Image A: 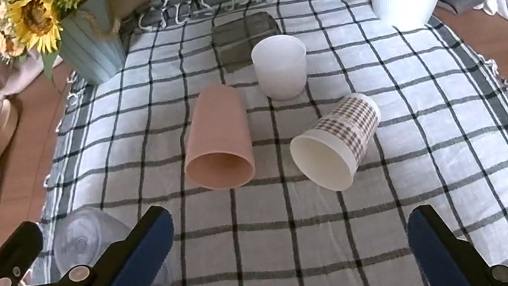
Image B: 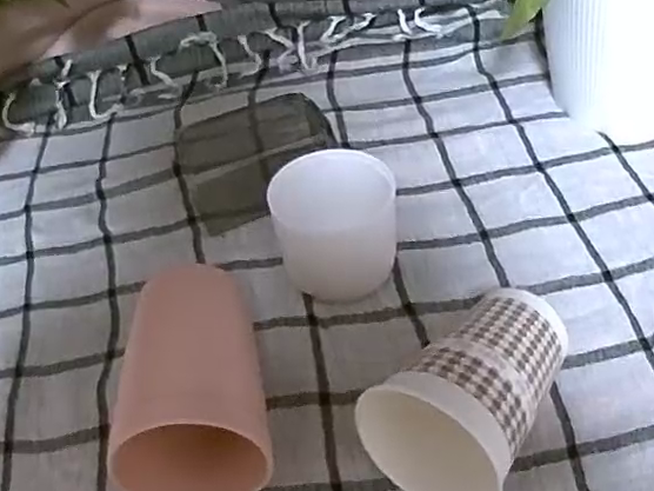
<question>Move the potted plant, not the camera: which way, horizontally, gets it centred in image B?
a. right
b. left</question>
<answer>b</answer>
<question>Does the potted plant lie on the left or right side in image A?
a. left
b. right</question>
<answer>a</answer>
